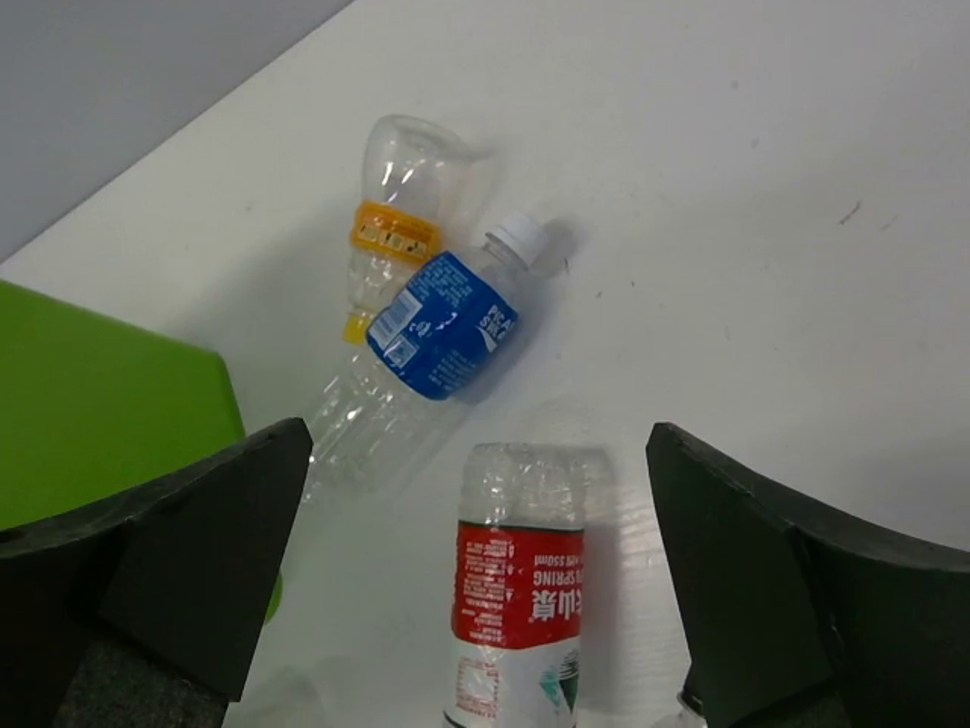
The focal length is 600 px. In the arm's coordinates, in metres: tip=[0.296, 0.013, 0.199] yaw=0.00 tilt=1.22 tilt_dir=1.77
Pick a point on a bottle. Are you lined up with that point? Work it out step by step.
Bottle: at (416, 163)
Spot straight below the gripper: (664, 490)
Error right in the image ≈ -0.134 m
Error up in the image ≈ 0.213 m
Image right, in the arm's axes = (cos(yaw), sin(yaw)) = (cos(0.00), sin(0.00)) = (1.000, 0.000)
Image up, in the arm's axes = (-sin(yaw), cos(yaw)) = (0.000, 1.000)
Move = error right × image right + error up × image up = -0.134 × (1.000, 0.000) + 0.213 × (0.000, 1.000) = (-0.134, 0.213) m
Target = tip + move = (0.296, 0.013) + (-0.134, 0.213) = (0.162, 0.226) m
Distance to move = √((-0.134)² + 0.213²) = 0.252 m
Lined up (within 0.02 m)? 0.252 ≥ 0.02, so no
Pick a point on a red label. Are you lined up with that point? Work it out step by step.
Red label: at (520, 575)
Spot straight below the gripper: (664, 490)
Error right in the image ≈ -0.051 m
Error up in the image ≈ -0.039 m
Image right, in the arm's axes = (cos(yaw), sin(yaw)) = (cos(0.00), sin(0.00)) = (1.000, 0.000)
Image up, in the arm's axes = (-sin(yaw), cos(yaw)) = (0.000, 1.000)
Move = error right × image right + error up × image up = -0.051 × (1.000, 0.000) + (-0.039) × (0.000, 1.000) = (-0.051, -0.039) m
Target = tip + move = (0.296, 0.013) + (-0.051, -0.039) = (0.245, -0.026) m
Distance to move = √((-0.051)² + (-0.039)²) = 0.064 m
Lined up (within 0.02 m)? 0.064 ≥ 0.02, so no
